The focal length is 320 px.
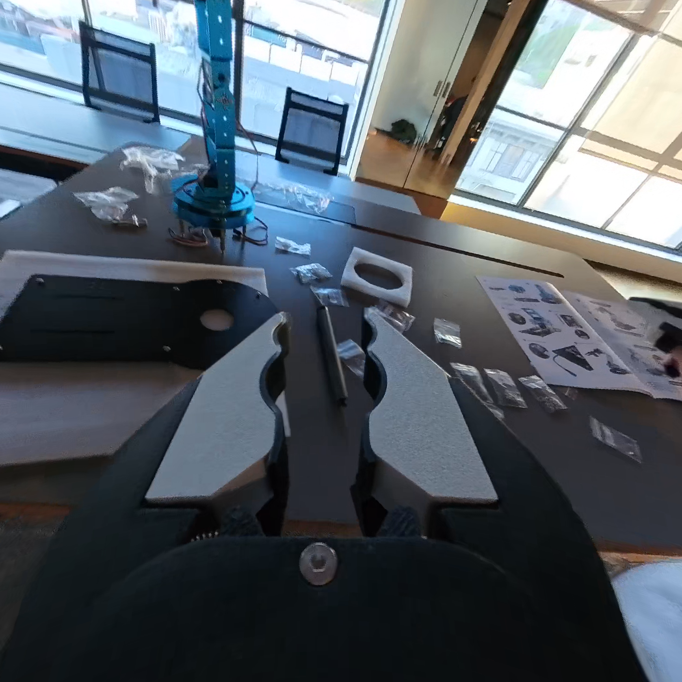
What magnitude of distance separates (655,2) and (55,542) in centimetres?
466.2

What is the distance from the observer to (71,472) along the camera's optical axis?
0.789 feet

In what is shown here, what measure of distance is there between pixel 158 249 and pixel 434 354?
1.422 ft

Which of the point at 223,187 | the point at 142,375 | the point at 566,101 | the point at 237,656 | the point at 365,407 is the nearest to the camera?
the point at 237,656

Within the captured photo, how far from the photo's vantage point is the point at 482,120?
2.722 meters

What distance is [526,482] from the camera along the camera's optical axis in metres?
0.067

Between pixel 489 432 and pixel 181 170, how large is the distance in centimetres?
77.5

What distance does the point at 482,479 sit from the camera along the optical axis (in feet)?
0.221

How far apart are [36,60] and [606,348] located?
4637mm

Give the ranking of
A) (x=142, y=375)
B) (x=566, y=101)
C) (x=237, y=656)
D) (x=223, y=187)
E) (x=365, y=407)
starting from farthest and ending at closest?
(x=566, y=101)
(x=223, y=187)
(x=365, y=407)
(x=142, y=375)
(x=237, y=656)

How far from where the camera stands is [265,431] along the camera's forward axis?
76mm

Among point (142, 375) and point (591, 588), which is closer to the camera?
point (591, 588)

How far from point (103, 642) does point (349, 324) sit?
427 millimetres

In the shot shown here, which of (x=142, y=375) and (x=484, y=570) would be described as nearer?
(x=484, y=570)

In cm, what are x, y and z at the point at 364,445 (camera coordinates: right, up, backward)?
(0.5, -2.4, -7.5)

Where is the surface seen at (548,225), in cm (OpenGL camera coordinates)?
(243.1, 137.0, -386.5)

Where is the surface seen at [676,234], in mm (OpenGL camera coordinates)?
(4296, 1377, -4284)

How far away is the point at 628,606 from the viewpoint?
0.952ft

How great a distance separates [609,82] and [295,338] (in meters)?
4.467

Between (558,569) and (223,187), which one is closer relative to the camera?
(558,569)

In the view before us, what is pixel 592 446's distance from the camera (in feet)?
1.377

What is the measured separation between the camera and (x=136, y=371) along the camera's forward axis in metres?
0.311

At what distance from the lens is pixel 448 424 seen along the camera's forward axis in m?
0.080
